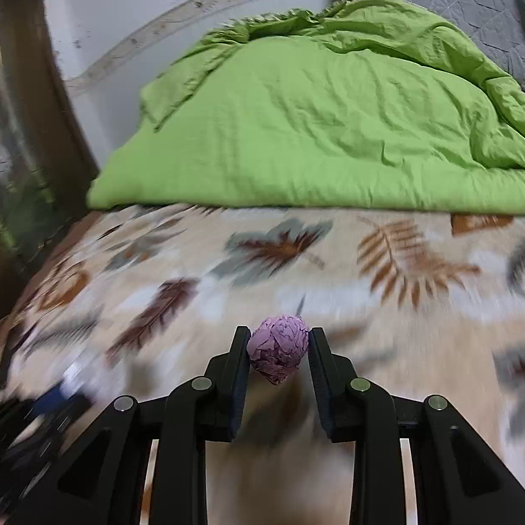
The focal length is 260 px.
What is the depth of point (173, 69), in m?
0.480
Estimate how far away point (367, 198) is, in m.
0.352
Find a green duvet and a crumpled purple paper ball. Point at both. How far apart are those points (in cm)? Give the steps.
Green duvet: at (324, 123), depth ≈ 39.5 cm
Crumpled purple paper ball: at (280, 349), depth ≈ 10.8 cm
Difference in the image plane ≈ 29.5 cm
Depth difference = 39.5 - 10.8 = 28.7 cm
Distance = sqrt(difference in the image plane^2 + depth difference^2) = sqrt(29.5^2 + 28.7^2) = 41.2 cm
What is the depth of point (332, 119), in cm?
38.8
